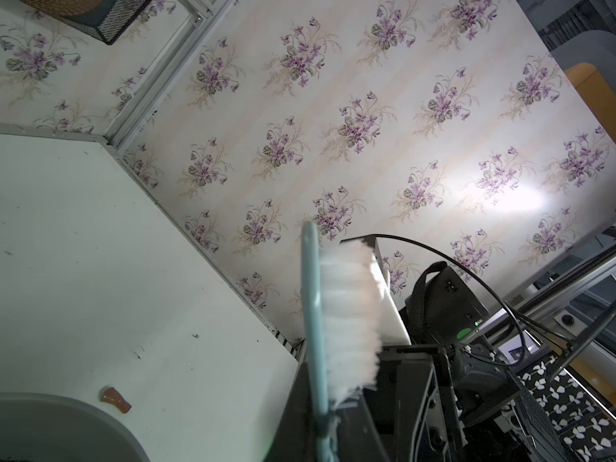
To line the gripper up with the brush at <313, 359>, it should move 0.4 cm to the left and 2.2 cm up.
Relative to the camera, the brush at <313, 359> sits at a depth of 7.5 cm.
